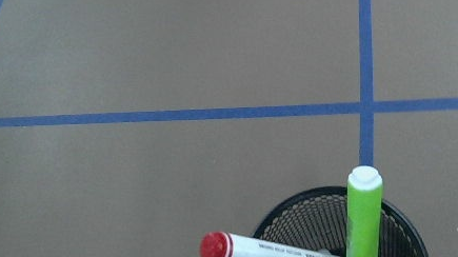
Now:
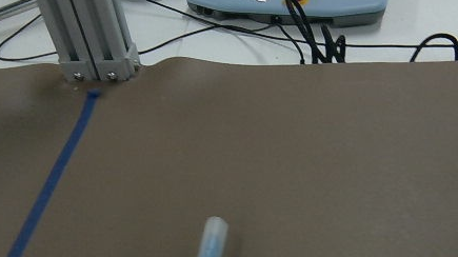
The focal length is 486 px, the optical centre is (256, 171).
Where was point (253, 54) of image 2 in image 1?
out of view
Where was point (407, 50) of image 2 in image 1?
out of view
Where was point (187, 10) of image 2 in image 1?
out of view
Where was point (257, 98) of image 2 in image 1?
out of view
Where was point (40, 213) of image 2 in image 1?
out of view
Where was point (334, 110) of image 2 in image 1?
out of view
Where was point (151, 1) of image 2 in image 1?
out of view
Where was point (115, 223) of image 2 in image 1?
out of view
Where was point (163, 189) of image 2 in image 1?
out of view
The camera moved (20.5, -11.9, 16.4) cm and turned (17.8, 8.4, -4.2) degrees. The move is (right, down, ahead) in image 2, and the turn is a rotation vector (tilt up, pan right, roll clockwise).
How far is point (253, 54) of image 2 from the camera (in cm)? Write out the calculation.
Match in image 1: out of view, so can't triangulate
Depth by eye ≈ 67.3 cm
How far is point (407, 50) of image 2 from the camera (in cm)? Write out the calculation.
Match in image 1: out of view, so can't triangulate
Depth by eye ≈ 65.0 cm
